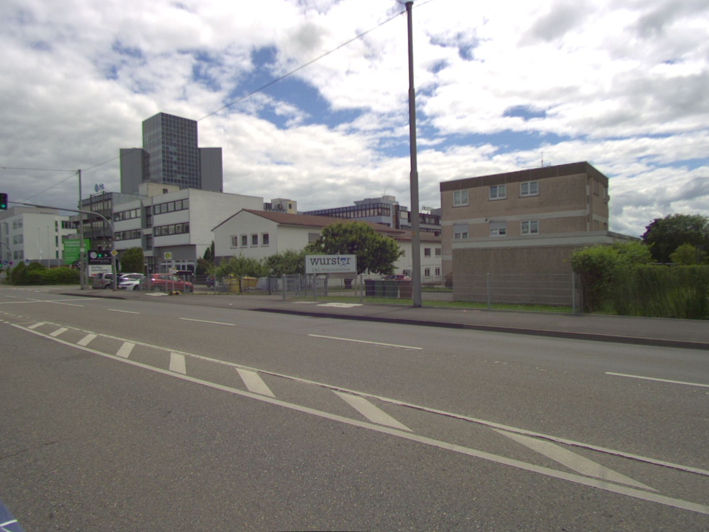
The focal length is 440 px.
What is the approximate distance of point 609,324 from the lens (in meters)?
10.6

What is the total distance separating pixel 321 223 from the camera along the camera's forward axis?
176 ft

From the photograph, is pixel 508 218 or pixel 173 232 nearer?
pixel 508 218

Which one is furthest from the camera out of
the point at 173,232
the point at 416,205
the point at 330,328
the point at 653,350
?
the point at 173,232

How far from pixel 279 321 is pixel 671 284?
10.6 meters

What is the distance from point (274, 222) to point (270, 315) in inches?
1191

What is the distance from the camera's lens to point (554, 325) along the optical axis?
1078cm

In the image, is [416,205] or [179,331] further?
[416,205]

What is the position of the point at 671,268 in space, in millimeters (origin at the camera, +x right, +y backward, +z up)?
(8185, -12108, -73)

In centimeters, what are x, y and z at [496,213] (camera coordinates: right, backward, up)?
(1125, -3621, 408)

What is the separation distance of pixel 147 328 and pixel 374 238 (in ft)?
99.6

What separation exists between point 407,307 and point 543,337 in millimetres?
5984

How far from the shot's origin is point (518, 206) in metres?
35.2

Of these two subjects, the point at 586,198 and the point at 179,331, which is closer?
the point at 179,331

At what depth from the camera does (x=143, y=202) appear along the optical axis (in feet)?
239

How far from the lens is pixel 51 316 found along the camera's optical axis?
1550 cm

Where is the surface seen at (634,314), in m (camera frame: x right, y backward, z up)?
(7.60, -12.66, -1.30)

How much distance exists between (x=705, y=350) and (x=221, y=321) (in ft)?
37.5

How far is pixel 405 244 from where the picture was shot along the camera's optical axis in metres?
62.6

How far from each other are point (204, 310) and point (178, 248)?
2161 inches

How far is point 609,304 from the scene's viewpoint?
45.6ft

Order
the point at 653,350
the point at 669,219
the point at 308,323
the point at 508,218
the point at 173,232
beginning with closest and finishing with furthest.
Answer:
the point at 653,350
the point at 308,323
the point at 508,218
the point at 173,232
the point at 669,219

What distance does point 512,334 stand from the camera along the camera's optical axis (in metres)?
10.4
